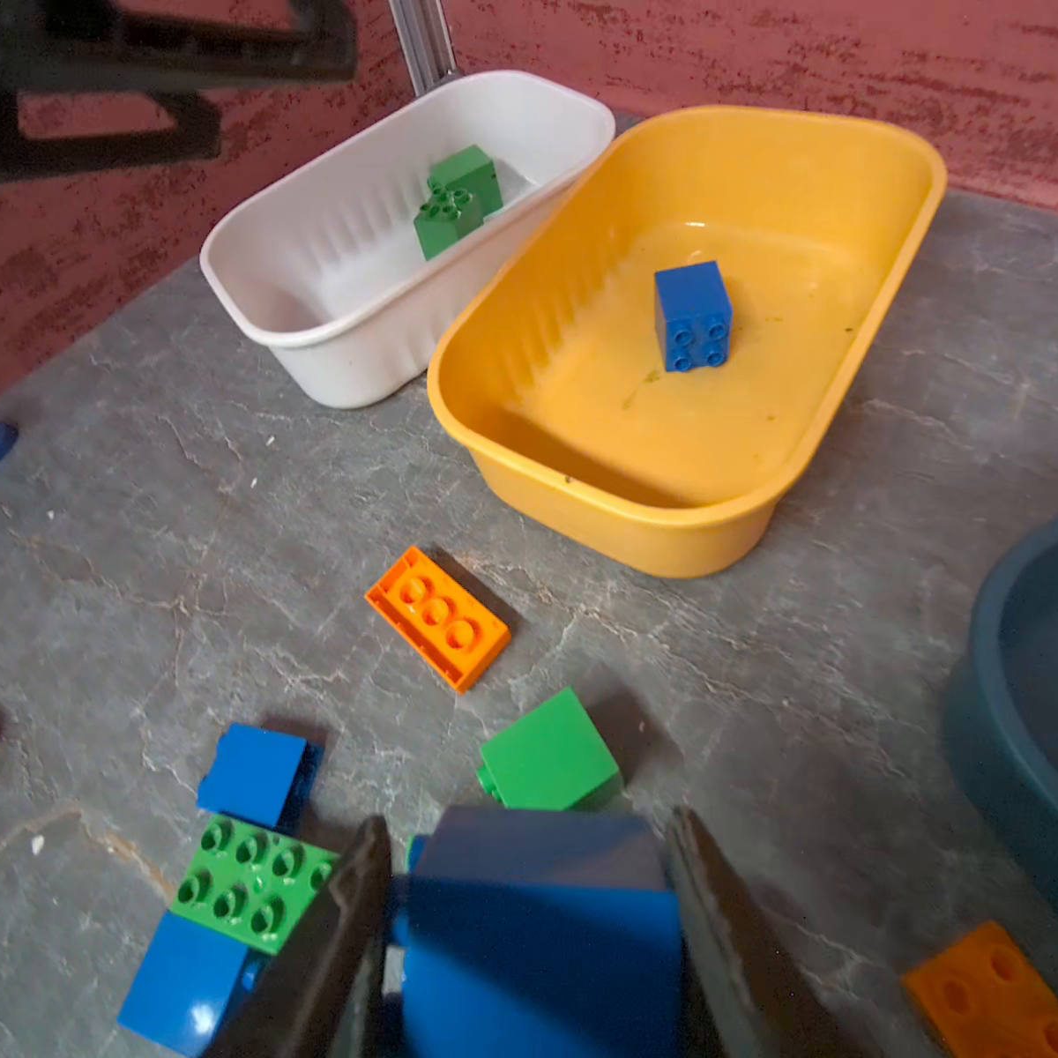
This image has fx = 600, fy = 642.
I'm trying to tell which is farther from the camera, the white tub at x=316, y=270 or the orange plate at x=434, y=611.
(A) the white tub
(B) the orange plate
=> (A)
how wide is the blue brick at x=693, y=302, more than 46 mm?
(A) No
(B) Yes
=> (A)
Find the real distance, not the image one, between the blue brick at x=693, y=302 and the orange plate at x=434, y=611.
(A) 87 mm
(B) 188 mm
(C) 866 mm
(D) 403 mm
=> (B)
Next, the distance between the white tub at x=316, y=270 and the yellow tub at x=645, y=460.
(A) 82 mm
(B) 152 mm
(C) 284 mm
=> (C)
